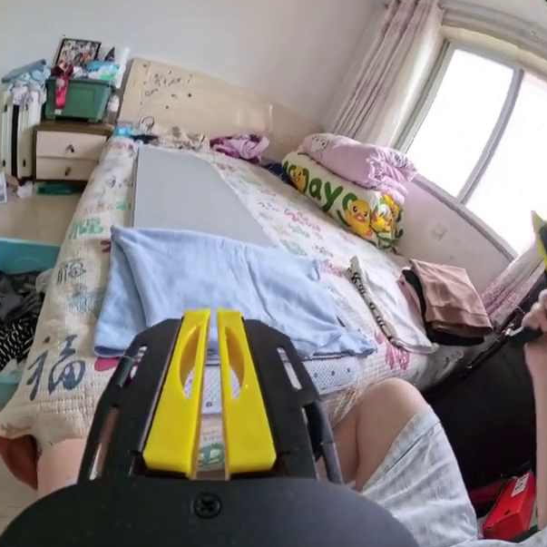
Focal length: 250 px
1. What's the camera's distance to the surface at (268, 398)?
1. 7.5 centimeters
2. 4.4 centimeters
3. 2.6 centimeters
1.
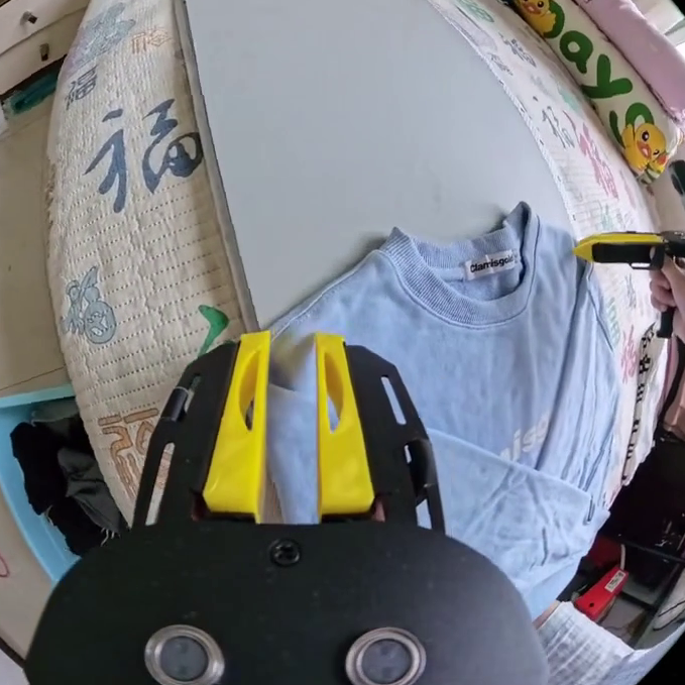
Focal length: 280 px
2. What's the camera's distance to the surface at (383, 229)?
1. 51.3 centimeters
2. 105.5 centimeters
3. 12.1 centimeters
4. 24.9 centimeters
4.
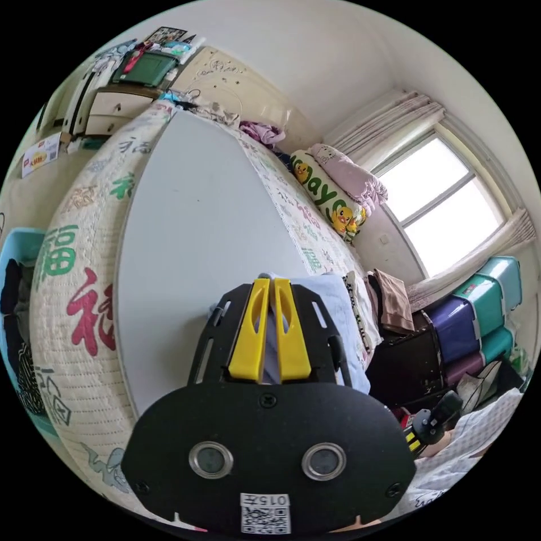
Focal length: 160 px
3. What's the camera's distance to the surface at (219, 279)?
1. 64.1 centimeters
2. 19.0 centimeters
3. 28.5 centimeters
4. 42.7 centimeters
3.
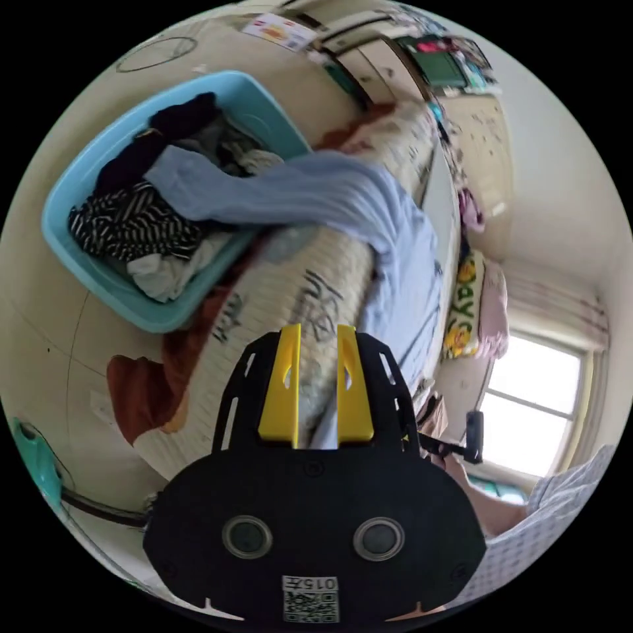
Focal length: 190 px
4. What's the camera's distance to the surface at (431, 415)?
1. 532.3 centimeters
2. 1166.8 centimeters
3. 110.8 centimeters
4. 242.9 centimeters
3.
